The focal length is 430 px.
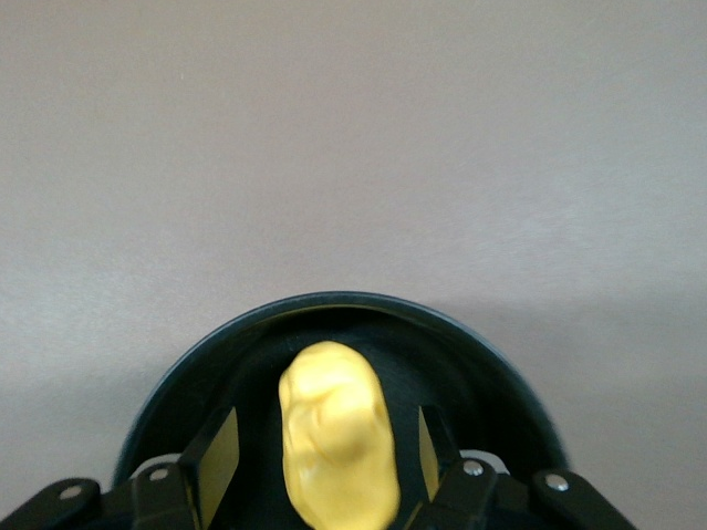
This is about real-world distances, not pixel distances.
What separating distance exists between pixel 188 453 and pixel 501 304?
182 millimetres

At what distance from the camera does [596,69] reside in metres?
0.261

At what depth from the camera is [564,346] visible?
24.0 cm

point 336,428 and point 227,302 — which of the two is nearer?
point 336,428

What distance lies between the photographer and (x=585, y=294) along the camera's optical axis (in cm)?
24.4

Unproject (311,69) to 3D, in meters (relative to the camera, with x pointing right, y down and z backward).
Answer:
(-0.026, -0.122, -0.265)

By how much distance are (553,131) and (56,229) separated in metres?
0.306

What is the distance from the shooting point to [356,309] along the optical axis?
9.00 inches

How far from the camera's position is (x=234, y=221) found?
0.834 ft

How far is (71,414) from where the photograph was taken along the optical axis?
243 millimetres

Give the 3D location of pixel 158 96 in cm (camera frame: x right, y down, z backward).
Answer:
(-12.1, -10.5, -26.6)

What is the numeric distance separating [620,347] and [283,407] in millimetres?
189

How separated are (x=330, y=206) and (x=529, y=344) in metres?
0.139

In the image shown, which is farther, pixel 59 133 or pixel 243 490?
pixel 59 133

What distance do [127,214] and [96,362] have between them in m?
0.089

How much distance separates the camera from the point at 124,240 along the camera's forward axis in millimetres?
255

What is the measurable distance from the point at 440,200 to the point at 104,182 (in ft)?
0.669

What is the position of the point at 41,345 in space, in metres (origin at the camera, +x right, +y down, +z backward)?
(-0.182, 0.047, -0.248)

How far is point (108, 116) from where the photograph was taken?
26.5 cm

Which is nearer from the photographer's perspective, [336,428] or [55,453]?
[336,428]

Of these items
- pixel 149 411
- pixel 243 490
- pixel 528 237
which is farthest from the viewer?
pixel 528 237

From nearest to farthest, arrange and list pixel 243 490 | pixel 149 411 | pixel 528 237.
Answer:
pixel 149 411 → pixel 243 490 → pixel 528 237

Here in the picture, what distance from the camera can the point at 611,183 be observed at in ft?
0.826
